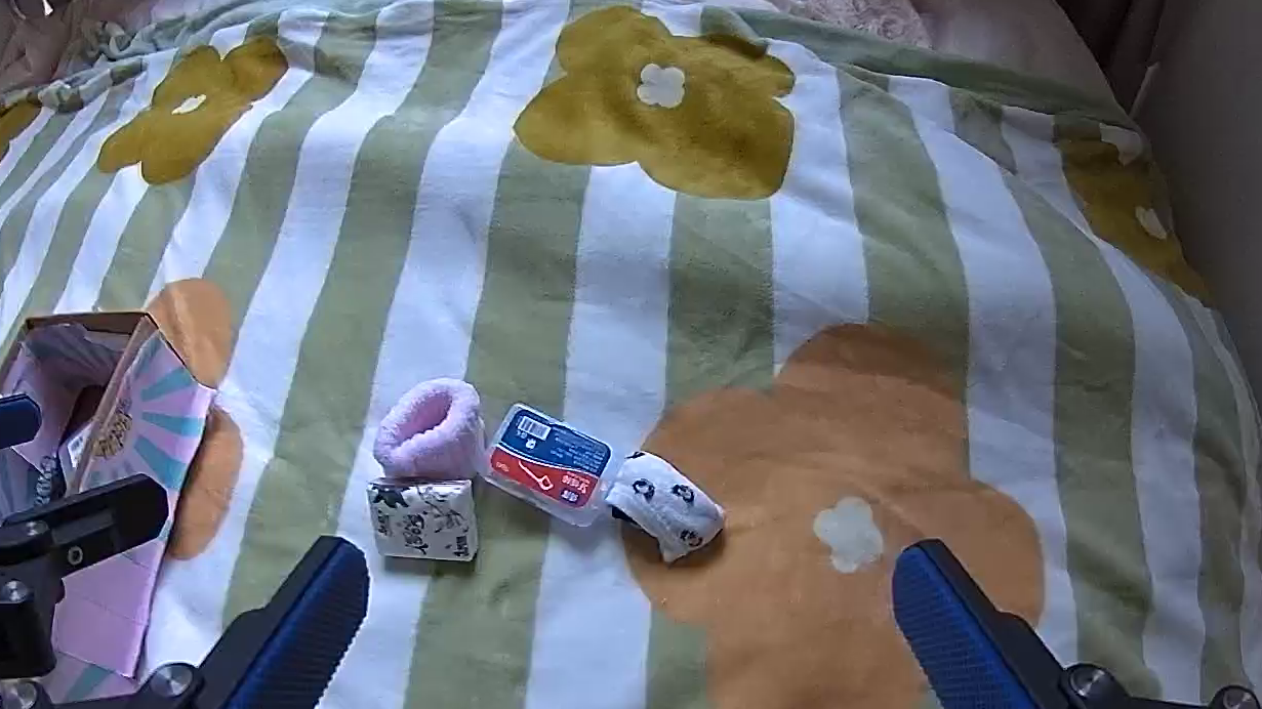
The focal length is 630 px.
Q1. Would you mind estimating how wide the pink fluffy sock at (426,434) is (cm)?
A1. about 6.6 centimetres

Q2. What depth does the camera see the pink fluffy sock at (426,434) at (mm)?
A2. about 354 millimetres

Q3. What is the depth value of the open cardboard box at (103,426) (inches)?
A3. about 11.4 inches

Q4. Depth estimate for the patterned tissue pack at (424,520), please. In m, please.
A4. about 0.346 metres

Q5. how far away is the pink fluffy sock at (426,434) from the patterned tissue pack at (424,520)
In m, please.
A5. about 0.051 metres

